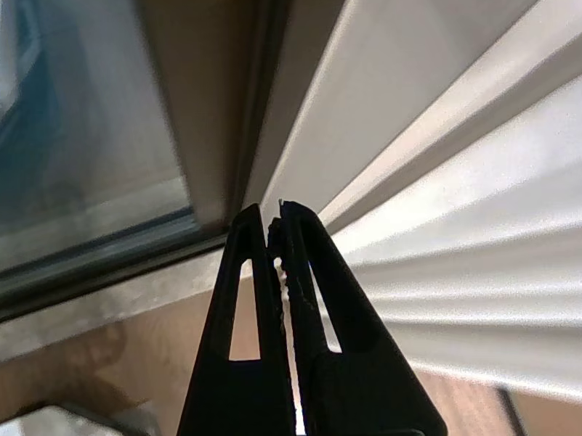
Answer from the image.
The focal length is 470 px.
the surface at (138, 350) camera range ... 1.268 m
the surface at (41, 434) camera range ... 0.975 m
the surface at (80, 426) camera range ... 0.988 m
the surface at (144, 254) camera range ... 1.238 m
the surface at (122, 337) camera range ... 1.270 m
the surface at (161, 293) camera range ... 1.249 m
